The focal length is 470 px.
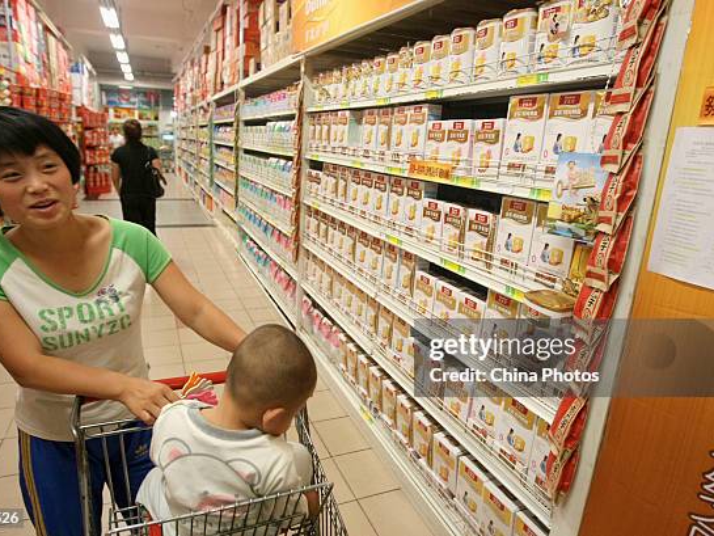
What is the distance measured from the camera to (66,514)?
4.61 ft

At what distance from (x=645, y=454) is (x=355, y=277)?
79.6 inches

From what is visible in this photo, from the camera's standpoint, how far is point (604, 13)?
141 centimetres

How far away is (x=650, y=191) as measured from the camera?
49.0 inches

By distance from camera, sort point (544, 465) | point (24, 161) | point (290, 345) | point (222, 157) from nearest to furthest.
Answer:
point (290, 345) → point (24, 161) → point (544, 465) → point (222, 157)

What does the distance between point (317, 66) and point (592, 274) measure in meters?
3.05

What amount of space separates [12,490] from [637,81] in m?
3.25

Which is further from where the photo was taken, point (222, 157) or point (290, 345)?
point (222, 157)

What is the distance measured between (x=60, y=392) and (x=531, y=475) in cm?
159

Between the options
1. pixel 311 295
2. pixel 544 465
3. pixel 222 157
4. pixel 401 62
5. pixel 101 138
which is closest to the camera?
pixel 544 465

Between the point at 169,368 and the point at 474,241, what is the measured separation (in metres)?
2.88

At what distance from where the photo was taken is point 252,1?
618 centimetres

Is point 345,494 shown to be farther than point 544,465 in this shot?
Yes

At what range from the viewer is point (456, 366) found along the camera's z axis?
231 centimetres

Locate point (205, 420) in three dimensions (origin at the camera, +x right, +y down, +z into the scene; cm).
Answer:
(-35, 35, 108)

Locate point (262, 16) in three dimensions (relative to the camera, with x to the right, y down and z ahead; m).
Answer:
(-1.09, -2.89, 5.42)

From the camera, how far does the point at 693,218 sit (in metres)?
1.16

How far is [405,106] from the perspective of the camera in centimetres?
253

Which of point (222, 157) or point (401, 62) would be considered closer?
point (401, 62)

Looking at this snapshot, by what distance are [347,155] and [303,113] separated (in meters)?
0.93

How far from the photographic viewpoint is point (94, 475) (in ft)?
4.81

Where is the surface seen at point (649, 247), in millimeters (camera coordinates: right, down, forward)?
(755, -54, 1254)

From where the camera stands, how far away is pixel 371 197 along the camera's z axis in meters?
2.90
